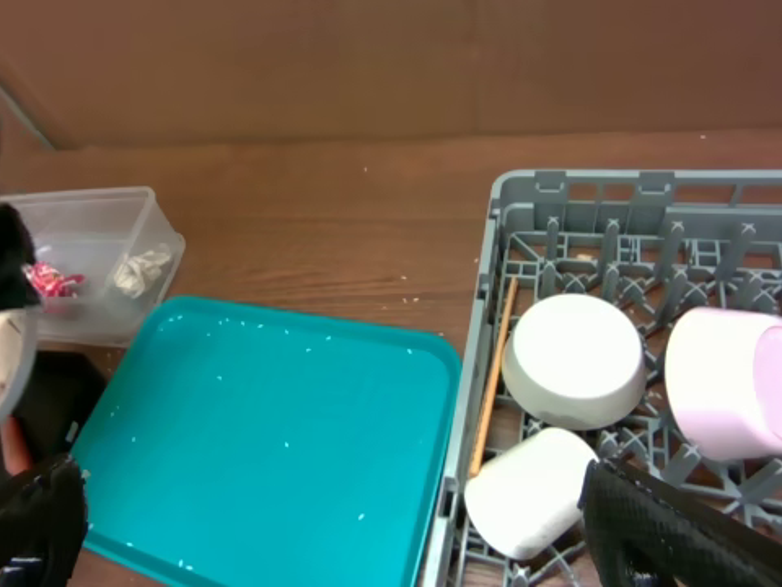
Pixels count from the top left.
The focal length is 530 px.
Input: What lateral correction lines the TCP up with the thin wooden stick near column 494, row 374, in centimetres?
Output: 14.3 to the right
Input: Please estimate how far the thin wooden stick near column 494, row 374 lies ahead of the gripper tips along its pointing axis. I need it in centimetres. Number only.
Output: 33.1
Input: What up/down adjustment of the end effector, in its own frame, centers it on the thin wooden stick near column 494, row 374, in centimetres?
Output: 19.5 down
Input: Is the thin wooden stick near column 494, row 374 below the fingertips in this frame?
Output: no
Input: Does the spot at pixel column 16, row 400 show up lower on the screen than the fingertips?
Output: no
